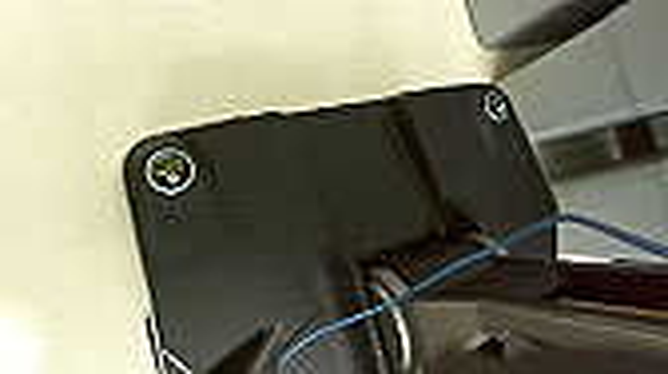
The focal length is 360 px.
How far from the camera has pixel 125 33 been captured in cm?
71.7

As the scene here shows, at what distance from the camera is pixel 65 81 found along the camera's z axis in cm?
66.5

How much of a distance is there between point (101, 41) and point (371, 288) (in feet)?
2.28

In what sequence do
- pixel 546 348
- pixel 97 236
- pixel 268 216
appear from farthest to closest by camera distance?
pixel 97 236 > pixel 268 216 > pixel 546 348

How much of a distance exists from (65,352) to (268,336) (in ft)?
2.20

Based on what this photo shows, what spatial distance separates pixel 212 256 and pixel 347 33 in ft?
2.28

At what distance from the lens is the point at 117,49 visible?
2.315 ft

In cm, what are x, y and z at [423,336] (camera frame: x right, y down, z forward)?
(9.1, 15.1, 36.6)

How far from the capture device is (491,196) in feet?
1.90

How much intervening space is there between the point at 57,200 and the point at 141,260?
35.0cm

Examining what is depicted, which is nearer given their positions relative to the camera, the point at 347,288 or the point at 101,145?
the point at 347,288

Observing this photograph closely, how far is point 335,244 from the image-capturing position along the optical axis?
1.538 feet

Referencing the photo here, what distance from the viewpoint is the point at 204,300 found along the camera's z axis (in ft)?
1.37

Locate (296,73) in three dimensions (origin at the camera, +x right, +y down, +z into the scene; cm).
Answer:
(-8.7, -26.5, 84.1)

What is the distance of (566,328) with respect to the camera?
255mm

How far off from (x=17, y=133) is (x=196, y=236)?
45.8 cm

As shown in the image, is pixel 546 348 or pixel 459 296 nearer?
pixel 546 348

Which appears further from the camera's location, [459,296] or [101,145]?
[101,145]

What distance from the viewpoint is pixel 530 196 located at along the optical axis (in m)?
0.61

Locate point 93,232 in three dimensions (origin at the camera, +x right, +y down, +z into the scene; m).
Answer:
(-0.423, 0.080, 0.635)

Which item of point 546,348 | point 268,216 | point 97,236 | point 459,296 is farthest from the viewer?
point 97,236

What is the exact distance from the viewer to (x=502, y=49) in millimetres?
1096

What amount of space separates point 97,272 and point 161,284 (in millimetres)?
310
